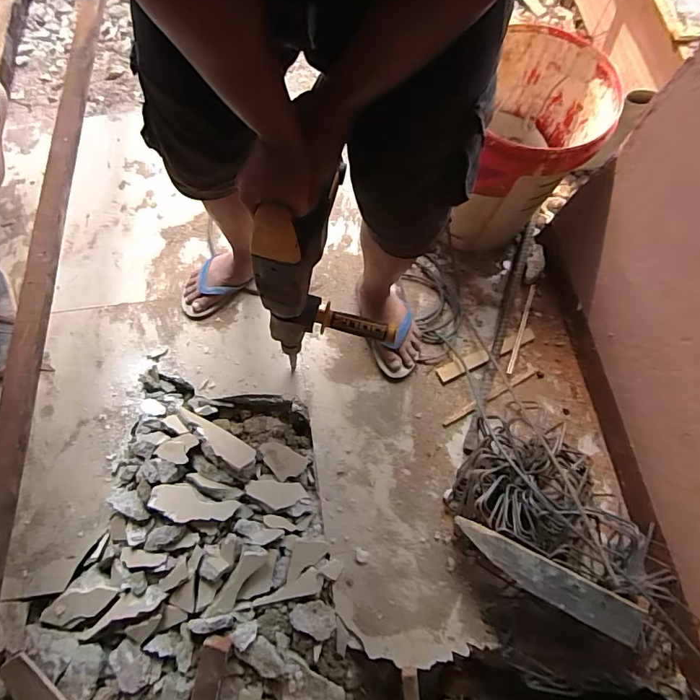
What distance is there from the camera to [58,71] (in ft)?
4.39

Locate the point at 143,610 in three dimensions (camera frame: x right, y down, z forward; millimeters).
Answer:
(-392, 489, 834)

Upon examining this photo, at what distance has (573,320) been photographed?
3.507ft

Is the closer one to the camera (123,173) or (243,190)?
(243,190)

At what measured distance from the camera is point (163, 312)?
105.8cm

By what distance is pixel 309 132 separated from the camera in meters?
0.48

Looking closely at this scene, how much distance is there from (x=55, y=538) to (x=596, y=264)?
125.2cm

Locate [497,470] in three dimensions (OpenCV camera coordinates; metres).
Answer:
(0.287, 0.238, 0.949)

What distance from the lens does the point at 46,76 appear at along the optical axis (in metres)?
1.32

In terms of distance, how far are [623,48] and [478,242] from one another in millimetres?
795

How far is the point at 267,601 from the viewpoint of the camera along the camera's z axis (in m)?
0.87

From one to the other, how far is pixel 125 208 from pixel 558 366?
3.775ft

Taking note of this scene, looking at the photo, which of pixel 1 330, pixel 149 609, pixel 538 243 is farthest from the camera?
pixel 538 243

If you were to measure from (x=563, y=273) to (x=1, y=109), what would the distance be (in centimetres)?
139.8

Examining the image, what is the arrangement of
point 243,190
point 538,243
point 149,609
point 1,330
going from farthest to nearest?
1. point 538,243
2. point 1,330
3. point 149,609
4. point 243,190

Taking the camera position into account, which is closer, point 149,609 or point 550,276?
point 149,609

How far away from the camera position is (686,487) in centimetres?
84.9

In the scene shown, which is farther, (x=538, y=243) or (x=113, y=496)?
(x=538, y=243)

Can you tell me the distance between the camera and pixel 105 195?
3.793ft

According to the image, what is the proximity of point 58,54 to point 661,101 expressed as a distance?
1.68 m

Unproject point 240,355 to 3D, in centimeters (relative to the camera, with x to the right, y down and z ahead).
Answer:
(-26.1, 1.1, 104.0)

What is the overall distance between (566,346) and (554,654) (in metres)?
0.61

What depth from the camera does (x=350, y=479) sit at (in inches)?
38.14
